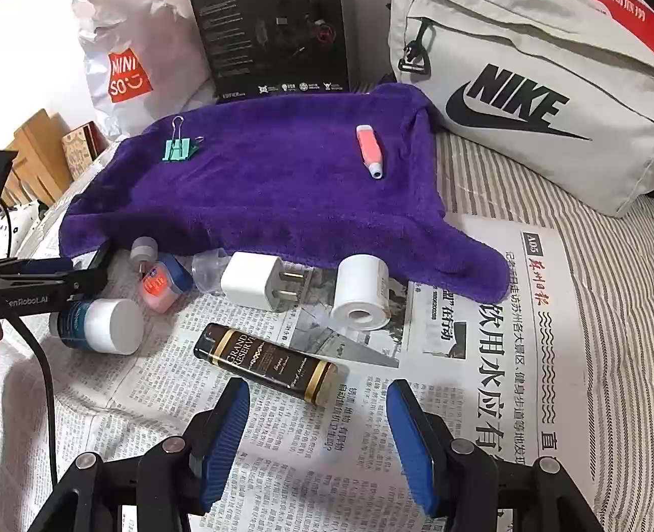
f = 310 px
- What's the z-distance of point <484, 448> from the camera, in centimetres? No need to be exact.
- Around 12 cm.
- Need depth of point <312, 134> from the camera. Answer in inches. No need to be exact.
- Around 12 in.
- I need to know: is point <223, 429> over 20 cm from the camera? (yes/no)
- No.
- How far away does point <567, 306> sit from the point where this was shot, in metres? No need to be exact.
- Around 0.15 m.
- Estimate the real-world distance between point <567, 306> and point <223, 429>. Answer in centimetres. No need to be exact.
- Around 20 cm.
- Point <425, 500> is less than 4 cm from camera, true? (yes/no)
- No.
